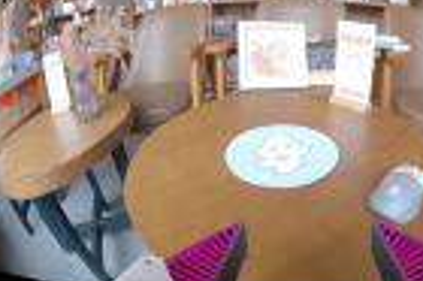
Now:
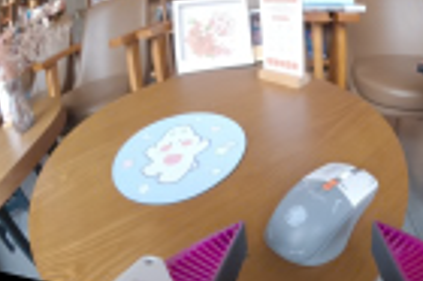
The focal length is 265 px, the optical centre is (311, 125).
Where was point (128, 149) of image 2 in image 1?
[235, 148]
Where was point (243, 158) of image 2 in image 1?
[339, 160]
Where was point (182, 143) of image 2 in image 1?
[286, 146]
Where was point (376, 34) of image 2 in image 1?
[413, 69]
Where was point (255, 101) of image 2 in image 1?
[333, 120]
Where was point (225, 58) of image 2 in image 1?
[283, 80]
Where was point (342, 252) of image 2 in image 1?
[416, 217]
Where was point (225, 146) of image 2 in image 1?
[322, 150]
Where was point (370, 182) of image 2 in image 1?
out of view
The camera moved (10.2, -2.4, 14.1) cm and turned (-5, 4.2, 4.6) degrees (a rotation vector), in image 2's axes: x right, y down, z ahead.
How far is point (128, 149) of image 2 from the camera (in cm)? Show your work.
In image 1: (235, 148)
Lens distortion: too large to triangulate
Depth ≈ 32.6 cm
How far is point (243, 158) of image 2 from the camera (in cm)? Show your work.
In image 1: (339, 160)
Lens distortion: small
With the camera's turn undone = (339, 160) rotated by (5, -4.2, -4.6) degrees = (321, 135)
Parallax in x = 321 − 243 = 78 px
Pixels from centre = 321 − 311 = 10 px
Depth = (focal length × move right − pixels from centre × move ahead) ÷ parallax = (265 × 10.2 − 10 × 14.1) ÷ 78 = (2703 − 141) ÷ 78 = 2562 ÷ 78 = 32.8 cm
